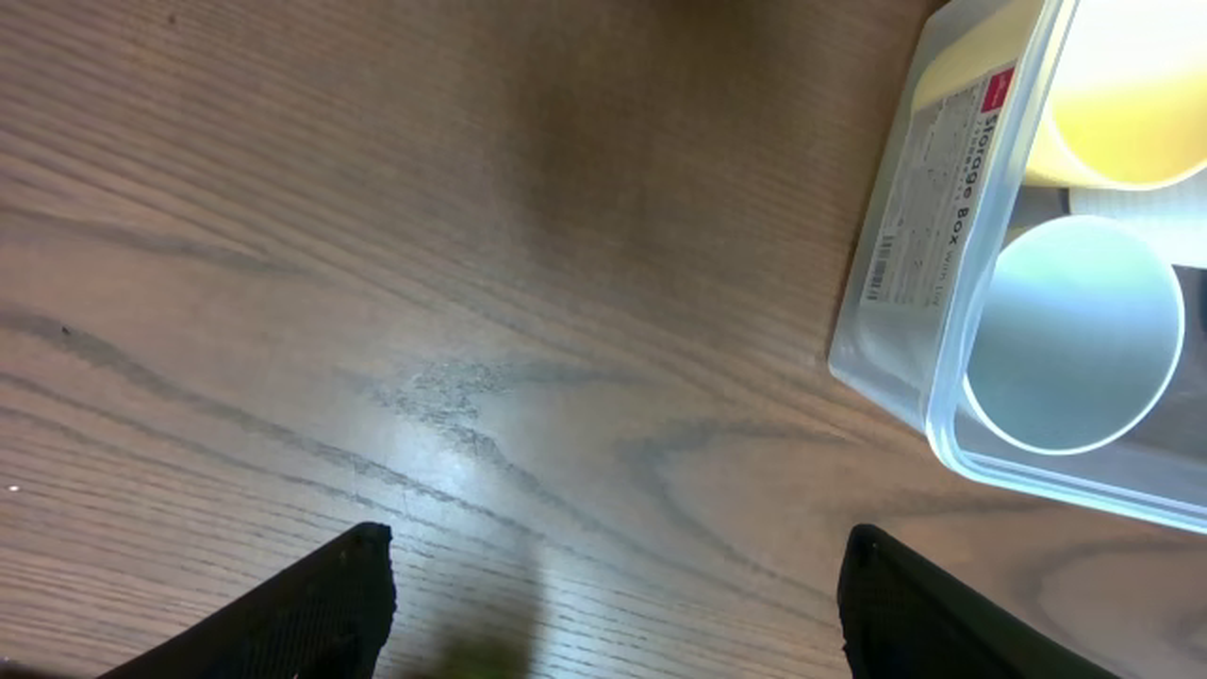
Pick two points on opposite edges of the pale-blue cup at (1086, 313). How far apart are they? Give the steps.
Actual span ≈ 7.4 cm
Edge pixels: (1048, 453), (1111, 222)
Span in pixels = √((1111 − 1048)² + (453 − 222)²) = 239 px
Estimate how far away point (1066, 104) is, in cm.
21.5
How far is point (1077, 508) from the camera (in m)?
0.302
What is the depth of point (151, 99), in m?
0.232
